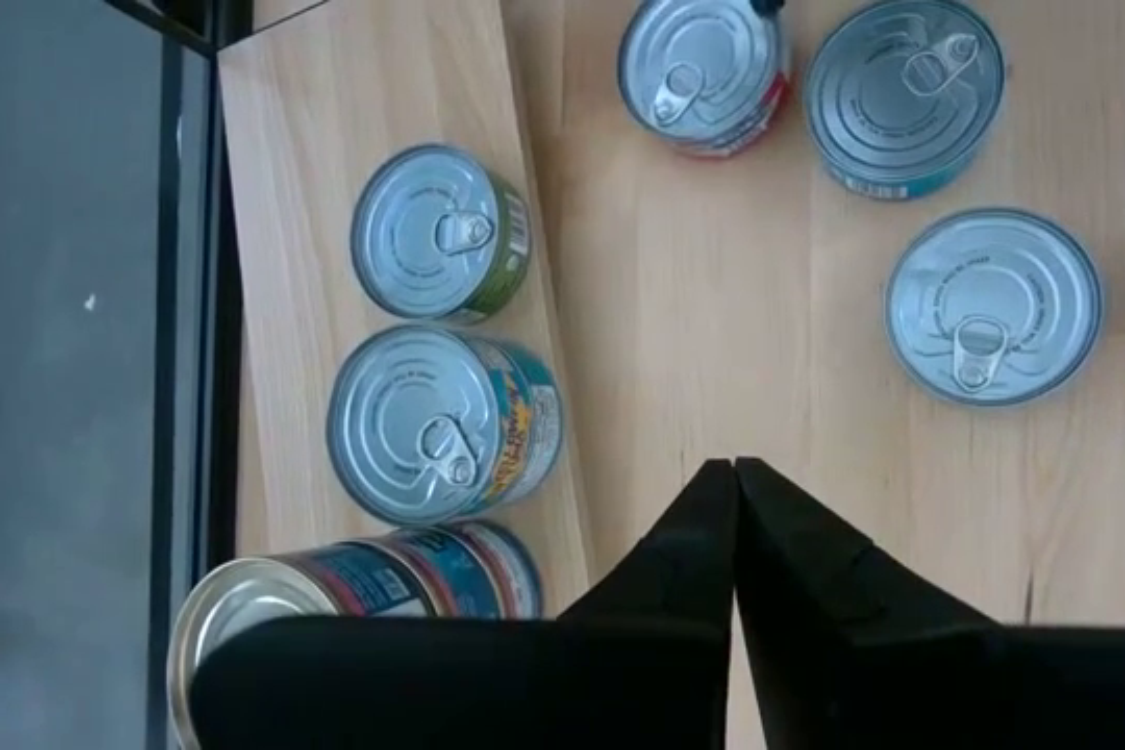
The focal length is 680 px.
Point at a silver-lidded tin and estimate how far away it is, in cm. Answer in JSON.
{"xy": [440, 226], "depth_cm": 32.2}
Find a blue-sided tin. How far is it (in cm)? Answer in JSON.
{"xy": [444, 415], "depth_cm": 27.9}
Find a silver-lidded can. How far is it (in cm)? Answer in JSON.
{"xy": [909, 71], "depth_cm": 30.2}
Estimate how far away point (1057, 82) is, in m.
0.310
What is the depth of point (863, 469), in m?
0.329
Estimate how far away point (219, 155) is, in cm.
43.6
